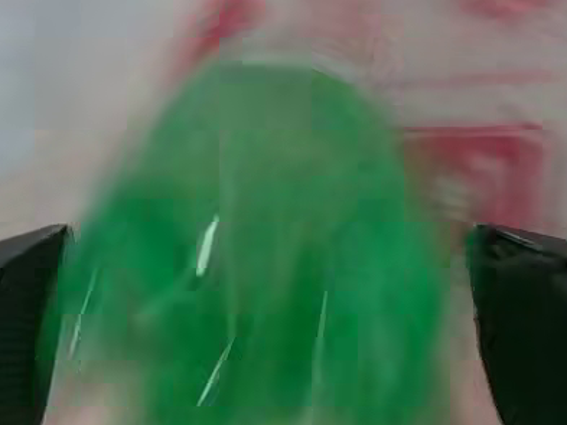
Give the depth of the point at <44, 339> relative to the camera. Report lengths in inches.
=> Roughly 3.2 inches from the viewpoint.
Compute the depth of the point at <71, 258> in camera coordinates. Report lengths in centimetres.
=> It's about 9.4 centimetres away.
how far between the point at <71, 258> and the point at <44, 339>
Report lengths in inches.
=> Around 0.7 inches, point to point.
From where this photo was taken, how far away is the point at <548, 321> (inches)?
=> Approximately 3.2 inches.
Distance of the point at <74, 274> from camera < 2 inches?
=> No
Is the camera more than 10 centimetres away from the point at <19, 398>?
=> No
